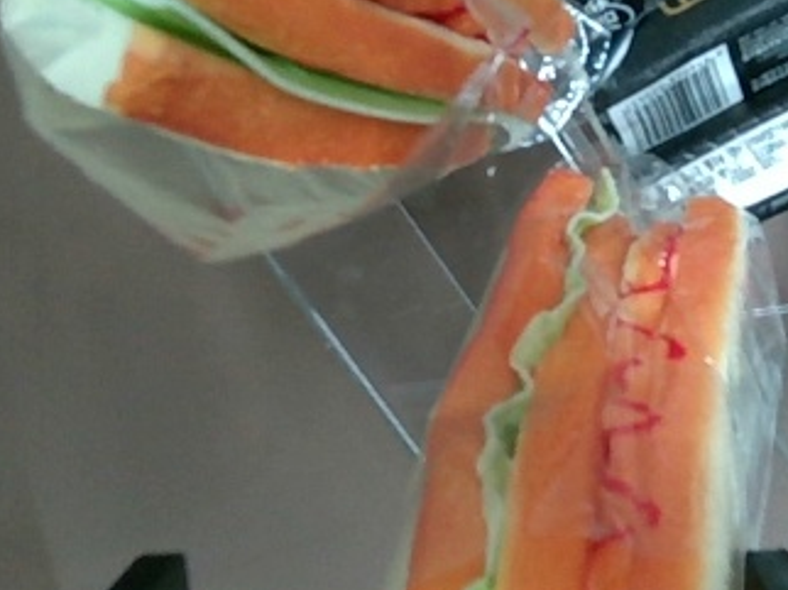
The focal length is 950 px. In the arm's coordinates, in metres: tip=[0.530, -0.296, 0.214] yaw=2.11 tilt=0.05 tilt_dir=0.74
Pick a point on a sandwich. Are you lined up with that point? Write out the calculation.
Sandwich: at (576, 542)
Where the gripper would land: (475, 560)
Offset right in the image ~ 0.015 m
Offset up in the image ~ 0.014 m
Image right, in the arm's axes = (cos(yaw), sin(yaw)) = (cos(2.11), sin(2.11)) = (-0.513, 0.858)
Image up, in the arm's axes = (-sin(yaw), cos(yaw)) = (-0.858, -0.513)
Move = offset right * image right + offset up * image up = 0.015 * (-0.513, 0.858) + 0.014 * (-0.858, -0.513) = (-0.020, 0.006) m
New position = tip + move = (0.530, -0.296) + (-0.020, 0.006) = (0.510, -0.290) m
Distance to move = sqrt((-0.020)**2 + 0.006**2) = 0.021 m
Lined up (within 0.02 m)? 0.021 >= 0.02, so no
